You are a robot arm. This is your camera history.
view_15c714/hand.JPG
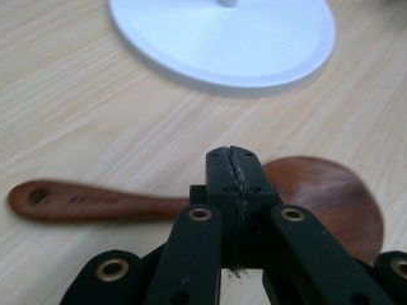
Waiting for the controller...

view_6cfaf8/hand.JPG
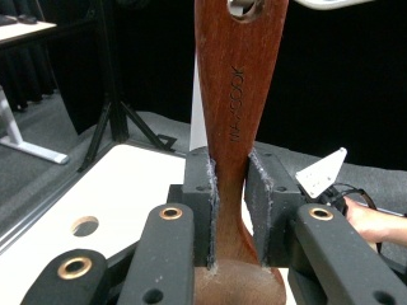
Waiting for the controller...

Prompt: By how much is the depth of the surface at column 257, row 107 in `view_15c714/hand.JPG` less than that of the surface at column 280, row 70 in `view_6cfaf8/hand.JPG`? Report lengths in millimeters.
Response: 1115 mm.

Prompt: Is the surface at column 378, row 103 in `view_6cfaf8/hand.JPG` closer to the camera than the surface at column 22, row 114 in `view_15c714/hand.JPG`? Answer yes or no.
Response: No.

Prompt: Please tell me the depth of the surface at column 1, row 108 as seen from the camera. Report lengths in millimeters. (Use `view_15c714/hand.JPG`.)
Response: Around 178 mm.

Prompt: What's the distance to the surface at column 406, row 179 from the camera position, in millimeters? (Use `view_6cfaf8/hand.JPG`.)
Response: Around 1658 mm.

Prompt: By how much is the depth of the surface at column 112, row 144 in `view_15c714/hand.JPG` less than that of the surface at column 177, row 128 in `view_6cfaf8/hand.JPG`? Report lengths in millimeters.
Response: 1789 mm.

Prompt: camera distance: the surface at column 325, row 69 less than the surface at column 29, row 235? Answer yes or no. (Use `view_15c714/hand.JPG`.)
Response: No.

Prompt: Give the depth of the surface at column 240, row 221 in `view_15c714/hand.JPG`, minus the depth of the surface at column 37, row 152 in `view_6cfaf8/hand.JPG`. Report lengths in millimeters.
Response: -1551 mm.

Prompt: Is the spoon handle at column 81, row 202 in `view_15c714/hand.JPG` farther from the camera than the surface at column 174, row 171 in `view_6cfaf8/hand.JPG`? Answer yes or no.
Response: No.

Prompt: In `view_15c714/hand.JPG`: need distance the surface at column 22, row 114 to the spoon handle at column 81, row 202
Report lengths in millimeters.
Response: Around 81 mm.

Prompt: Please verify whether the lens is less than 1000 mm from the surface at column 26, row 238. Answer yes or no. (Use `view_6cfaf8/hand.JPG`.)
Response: Yes.

